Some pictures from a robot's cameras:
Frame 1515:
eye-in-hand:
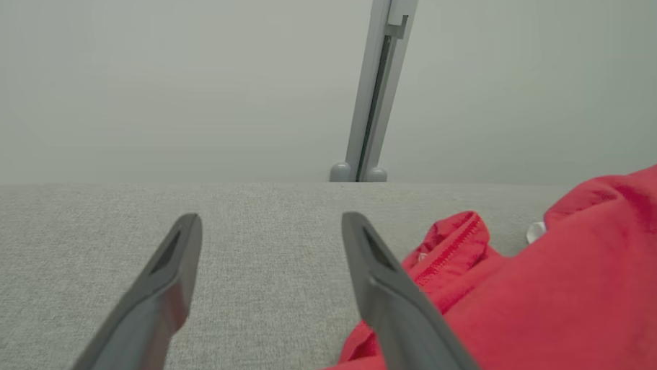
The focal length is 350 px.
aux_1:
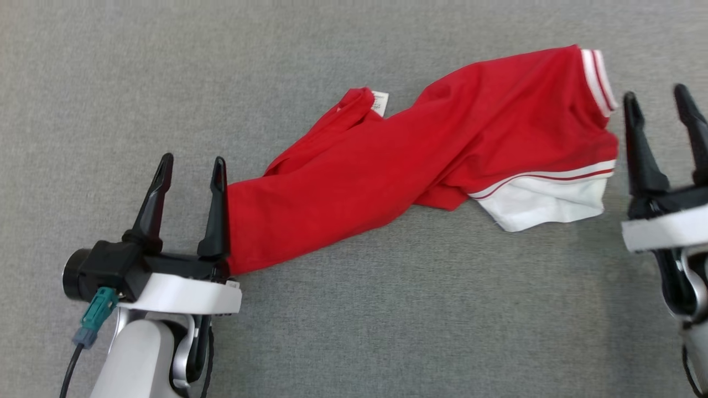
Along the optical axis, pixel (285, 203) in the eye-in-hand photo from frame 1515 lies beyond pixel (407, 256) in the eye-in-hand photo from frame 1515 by 6.7 cm.
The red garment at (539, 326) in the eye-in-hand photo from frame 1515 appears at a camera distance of 16.6 cm.
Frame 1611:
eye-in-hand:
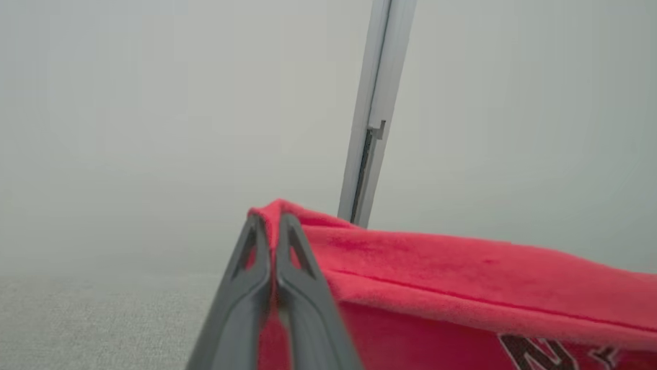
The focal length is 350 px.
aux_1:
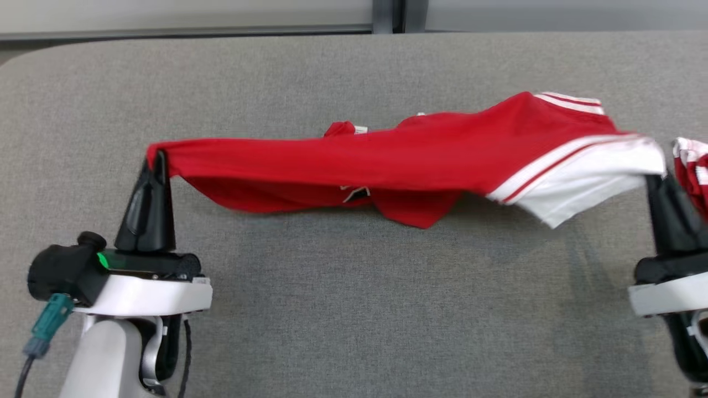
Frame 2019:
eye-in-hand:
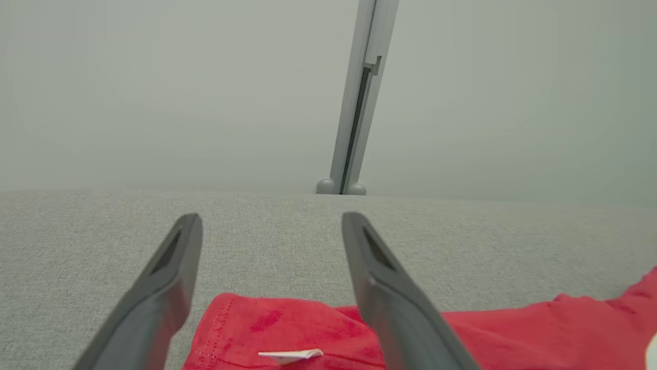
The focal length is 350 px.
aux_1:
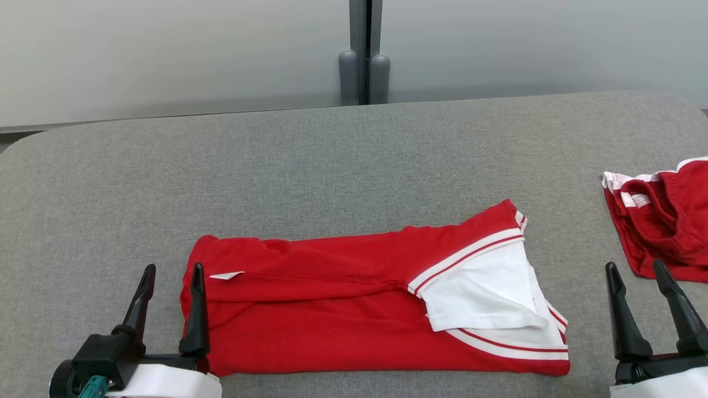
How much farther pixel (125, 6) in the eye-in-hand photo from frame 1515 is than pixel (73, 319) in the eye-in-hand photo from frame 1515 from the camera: 33.1 cm.
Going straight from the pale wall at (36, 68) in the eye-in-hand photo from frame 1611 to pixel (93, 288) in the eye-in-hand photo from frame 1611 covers 42.6 cm.
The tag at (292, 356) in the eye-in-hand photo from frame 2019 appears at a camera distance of 18.7 cm.
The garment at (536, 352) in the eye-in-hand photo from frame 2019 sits 22.7 cm from the camera.
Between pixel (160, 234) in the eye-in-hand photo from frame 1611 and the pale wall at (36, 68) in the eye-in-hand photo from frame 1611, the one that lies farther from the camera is pixel (160, 234) in the eye-in-hand photo from frame 1611.
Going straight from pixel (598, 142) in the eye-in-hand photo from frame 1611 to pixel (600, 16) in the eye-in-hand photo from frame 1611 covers 24.1 cm.
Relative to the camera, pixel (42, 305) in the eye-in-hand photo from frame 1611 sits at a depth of 28.9 cm.
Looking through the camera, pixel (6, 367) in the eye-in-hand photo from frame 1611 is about 21.6 cm away.
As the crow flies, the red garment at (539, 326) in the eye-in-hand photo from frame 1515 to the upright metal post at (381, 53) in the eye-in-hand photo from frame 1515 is 54.0 cm.
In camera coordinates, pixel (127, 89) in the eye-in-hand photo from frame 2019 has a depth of 63.0 cm.
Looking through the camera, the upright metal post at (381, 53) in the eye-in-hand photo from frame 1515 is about 62.4 cm away.
